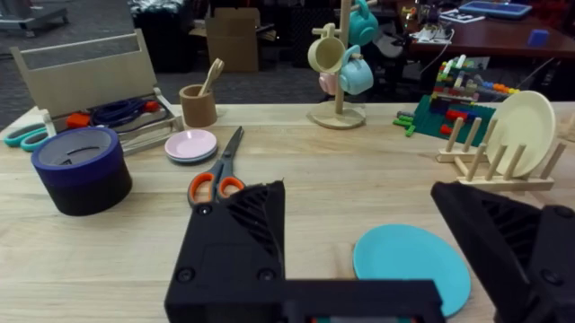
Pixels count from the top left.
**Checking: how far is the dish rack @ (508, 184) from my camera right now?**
43.5 centimetres

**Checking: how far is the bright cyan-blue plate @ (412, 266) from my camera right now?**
34.4 centimetres

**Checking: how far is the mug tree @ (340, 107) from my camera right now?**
59.7 centimetres

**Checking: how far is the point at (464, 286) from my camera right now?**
32.0 centimetres

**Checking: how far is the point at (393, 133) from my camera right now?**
56.8 centimetres

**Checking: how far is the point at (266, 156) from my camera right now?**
51.3 centimetres

